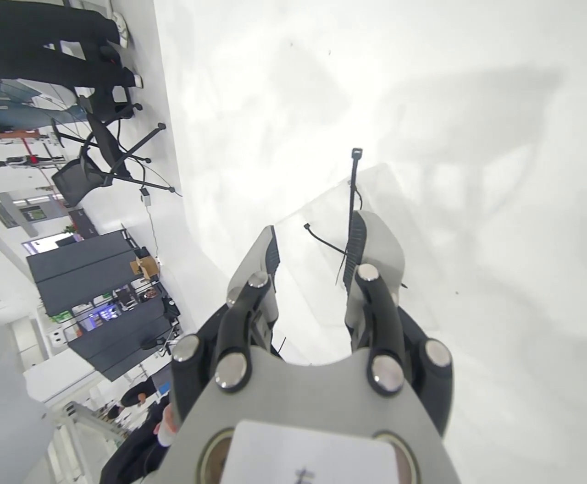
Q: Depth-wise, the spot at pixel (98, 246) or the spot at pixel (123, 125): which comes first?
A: The spot at pixel (123, 125), I think.
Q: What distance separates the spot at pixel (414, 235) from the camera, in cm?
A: I'd say 13.0 cm.
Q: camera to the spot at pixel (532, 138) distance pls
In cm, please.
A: Somewhere near 8.7 cm.
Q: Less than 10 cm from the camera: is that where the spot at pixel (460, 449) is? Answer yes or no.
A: no
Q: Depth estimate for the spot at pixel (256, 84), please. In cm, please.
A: Looks like 16.6 cm.
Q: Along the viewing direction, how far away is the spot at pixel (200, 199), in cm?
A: It's 30.9 cm away.
